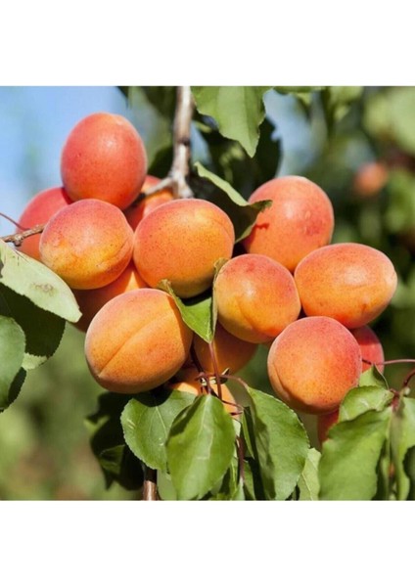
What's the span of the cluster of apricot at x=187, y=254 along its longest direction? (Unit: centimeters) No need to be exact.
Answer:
18cm.
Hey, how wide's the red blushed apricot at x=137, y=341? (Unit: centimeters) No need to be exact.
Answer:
5cm.
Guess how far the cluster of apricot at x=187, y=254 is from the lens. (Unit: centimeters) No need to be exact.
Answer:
53cm.
